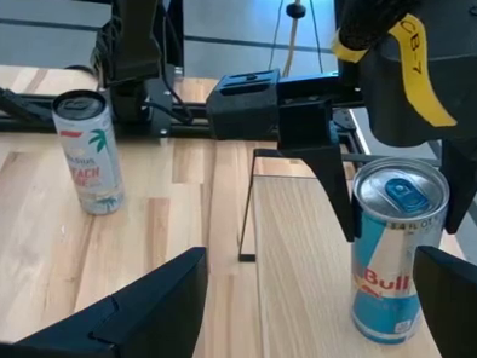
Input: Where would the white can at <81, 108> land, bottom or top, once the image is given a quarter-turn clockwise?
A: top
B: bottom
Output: A
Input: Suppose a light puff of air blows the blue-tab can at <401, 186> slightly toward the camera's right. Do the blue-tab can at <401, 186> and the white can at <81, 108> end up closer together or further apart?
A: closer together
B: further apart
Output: B
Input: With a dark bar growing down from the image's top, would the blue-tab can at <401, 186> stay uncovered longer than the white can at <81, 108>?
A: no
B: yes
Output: B
